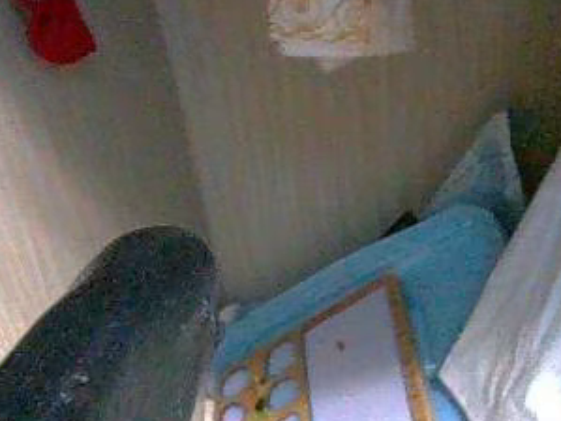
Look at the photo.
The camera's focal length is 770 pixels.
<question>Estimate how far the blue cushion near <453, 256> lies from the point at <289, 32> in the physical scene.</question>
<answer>~9.8 inches</answer>
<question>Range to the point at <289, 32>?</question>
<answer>~17.4 inches</answer>
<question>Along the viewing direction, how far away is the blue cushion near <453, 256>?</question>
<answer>~23.7 inches</answer>
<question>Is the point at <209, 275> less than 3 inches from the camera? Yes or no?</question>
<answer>No</answer>
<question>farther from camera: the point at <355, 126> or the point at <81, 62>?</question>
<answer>The point at <355, 126></answer>
